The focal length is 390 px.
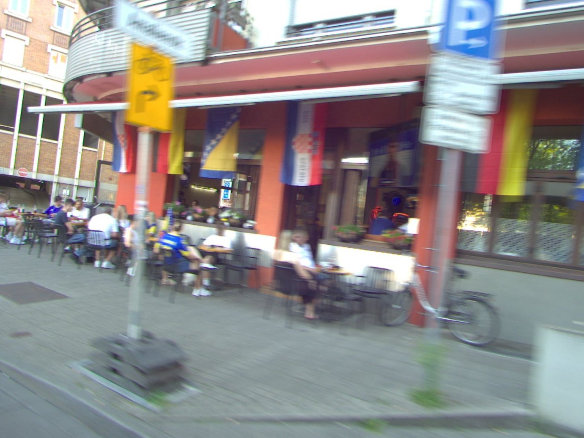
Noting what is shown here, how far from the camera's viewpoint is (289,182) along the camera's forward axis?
24.2ft

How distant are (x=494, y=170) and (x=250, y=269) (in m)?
4.80

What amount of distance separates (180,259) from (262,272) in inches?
78.8

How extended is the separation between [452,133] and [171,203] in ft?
24.5

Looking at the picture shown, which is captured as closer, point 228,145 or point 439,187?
point 439,187

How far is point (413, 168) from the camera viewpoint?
18.6 ft

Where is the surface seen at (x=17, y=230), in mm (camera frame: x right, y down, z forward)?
(-6804, 290, 10023)

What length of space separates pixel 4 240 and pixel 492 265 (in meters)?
11.1

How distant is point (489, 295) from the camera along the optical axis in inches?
199

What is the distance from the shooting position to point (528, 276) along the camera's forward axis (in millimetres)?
5503

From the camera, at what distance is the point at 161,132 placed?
3.39m

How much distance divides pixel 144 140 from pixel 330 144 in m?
5.10

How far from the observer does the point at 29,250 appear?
9598 mm

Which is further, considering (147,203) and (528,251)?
(147,203)

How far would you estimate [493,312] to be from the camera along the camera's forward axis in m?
5.03

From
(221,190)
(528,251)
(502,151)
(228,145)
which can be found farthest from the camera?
(221,190)

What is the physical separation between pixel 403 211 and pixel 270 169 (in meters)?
7.53

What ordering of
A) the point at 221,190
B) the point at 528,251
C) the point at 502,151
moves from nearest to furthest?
1. the point at 502,151
2. the point at 528,251
3. the point at 221,190

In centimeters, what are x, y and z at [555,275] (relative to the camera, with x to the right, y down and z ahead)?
(371, 76, 534)

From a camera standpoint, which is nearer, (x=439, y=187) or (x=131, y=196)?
(x=439, y=187)

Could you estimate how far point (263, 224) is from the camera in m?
7.97

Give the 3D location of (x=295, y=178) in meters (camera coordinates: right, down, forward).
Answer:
(0.06, -0.74, 7.44)

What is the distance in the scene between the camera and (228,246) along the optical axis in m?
7.91
